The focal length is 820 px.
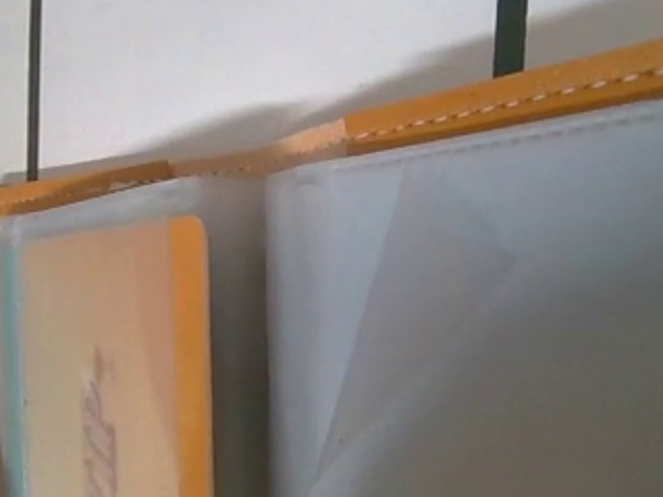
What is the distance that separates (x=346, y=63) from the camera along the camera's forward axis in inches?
4.61

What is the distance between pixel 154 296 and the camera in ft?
0.347

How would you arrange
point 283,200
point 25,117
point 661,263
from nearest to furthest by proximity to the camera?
1. point 661,263
2. point 283,200
3. point 25,117

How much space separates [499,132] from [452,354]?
0.90 inches

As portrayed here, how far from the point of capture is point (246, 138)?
0.127m

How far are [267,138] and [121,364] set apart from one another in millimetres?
40

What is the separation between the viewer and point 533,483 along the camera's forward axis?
0.079 metres

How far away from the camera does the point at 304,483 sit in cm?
9.7

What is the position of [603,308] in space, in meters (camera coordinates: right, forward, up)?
(0.025, 0.076, -0.006)

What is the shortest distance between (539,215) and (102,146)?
3.64 inches

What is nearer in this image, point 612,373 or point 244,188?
point 612,373

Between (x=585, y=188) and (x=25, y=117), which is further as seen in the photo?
(x=25, y=117)

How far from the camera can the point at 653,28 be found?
0.093 meters

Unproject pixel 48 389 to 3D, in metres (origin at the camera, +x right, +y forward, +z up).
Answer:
(-0.046, 0.129, -0.023)

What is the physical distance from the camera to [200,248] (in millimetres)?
99

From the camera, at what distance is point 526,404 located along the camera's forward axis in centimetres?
8.0

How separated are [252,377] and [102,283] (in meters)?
0.029

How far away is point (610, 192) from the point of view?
0.252ft

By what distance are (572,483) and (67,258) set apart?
82 mm

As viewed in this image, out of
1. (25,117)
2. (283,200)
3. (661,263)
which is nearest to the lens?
(661,263)

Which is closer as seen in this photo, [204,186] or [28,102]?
[204,186]

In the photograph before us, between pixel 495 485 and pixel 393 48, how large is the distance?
5.9 centimetres

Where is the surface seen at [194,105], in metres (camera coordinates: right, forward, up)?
(-0.022, 0.135, 0.023)
